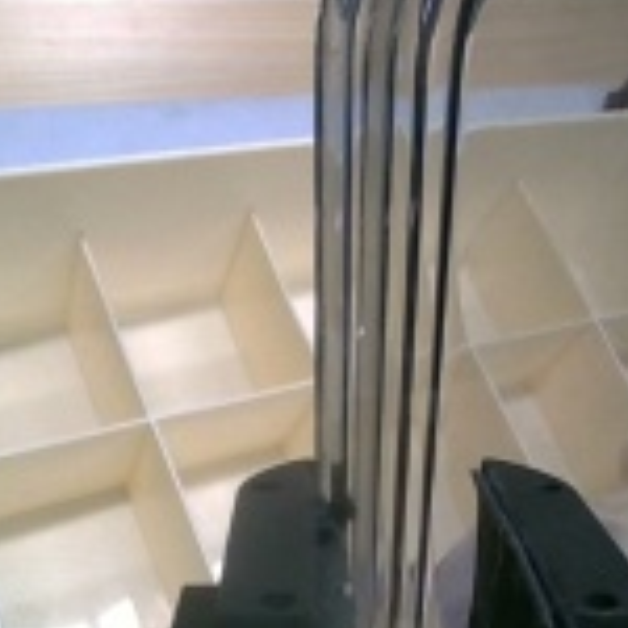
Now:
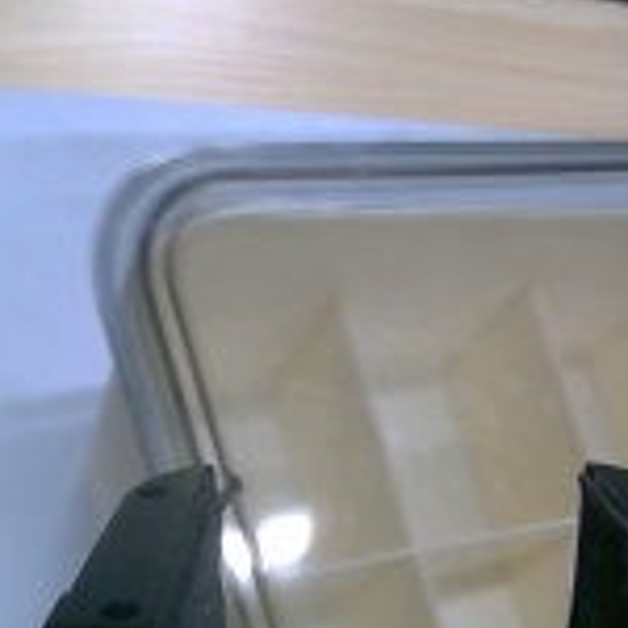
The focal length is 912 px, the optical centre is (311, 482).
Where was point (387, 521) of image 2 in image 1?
[136, 407]
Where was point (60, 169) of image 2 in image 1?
out of view
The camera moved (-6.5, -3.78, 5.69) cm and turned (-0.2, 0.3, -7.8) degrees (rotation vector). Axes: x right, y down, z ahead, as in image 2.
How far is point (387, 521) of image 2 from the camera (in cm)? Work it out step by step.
Same point in image 1: (136, 407)
Lens distortion: small
Corrected for the turn = (136, 407) rotated by (0.2, -0.3, 7.8) degrees = (143, 380)
Disparity in x = 143 - 387 = -244 px
Pixels from centre = 143 - 311 = -168 px
Depth = (focal length * move right - pixels from centre * move ahead) / disparity = (912 * (-6.5) - (-168) * 5.69) / (-244) = (-5928 - (-955.92)) / (-244) = -4972.08 / (-244) = 20.4 cm
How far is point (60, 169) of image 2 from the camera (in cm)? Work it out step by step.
Same point in image 1: out of view, so can't triangulate
Depth by eye: about 25.0 cm
